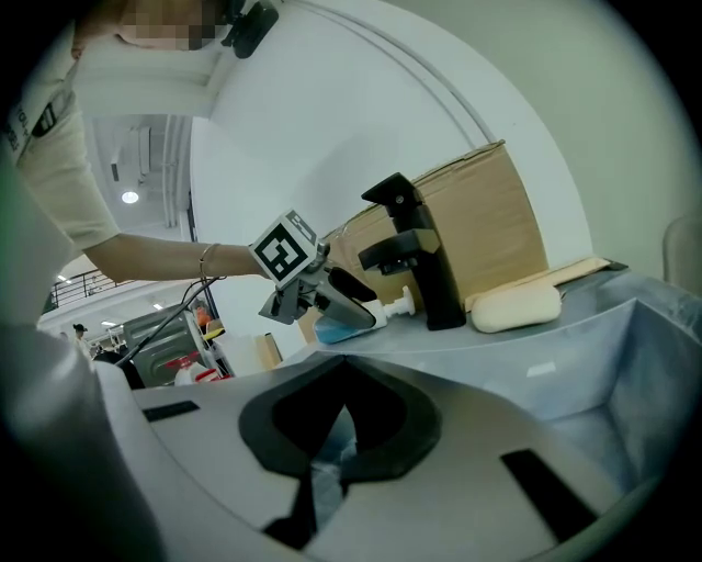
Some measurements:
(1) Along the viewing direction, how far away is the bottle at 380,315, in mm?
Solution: 252
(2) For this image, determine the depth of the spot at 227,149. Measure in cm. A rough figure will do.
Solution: 71
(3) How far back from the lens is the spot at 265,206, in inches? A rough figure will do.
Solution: 21
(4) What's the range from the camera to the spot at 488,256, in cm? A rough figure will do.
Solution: 19
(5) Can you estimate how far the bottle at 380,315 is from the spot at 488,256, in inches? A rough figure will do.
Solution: 7
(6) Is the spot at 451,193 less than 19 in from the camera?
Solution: Yes
